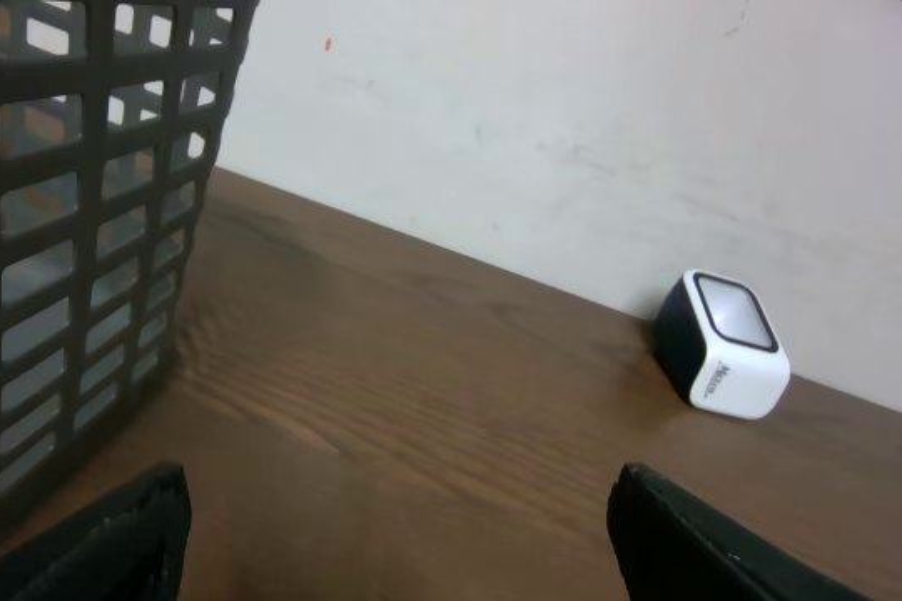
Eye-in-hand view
Along the tool axis, the grey basket at (67,282) sits beyond the tool tip by 0.09 meters.
The lateral and vertical move bringing the gripper in line with the grey basket at (67,282) is 0.11 meters to the left and 0.00 meters up.
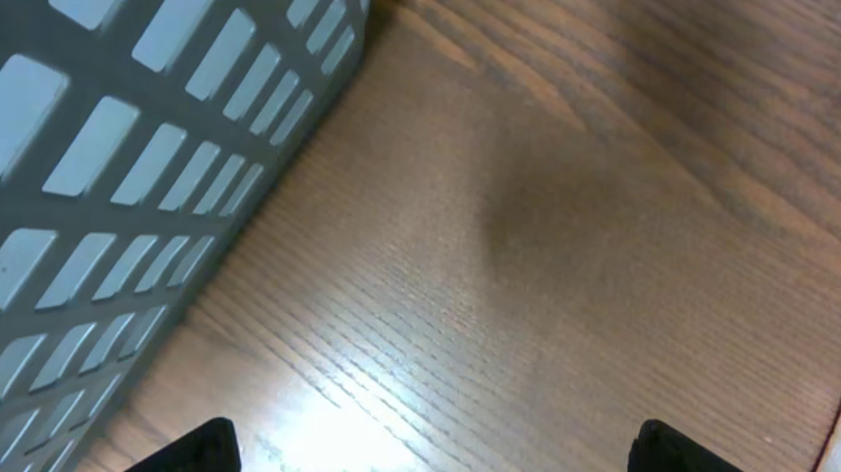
Along the tool axis, the grey basket at (131,100) sits beyond the tool tip by 0.05 meters.
The lateral and vertical move bringing the gripper in line with the grey basket at (131,100) is 0.07 meters to the left and 0.06 meters up.
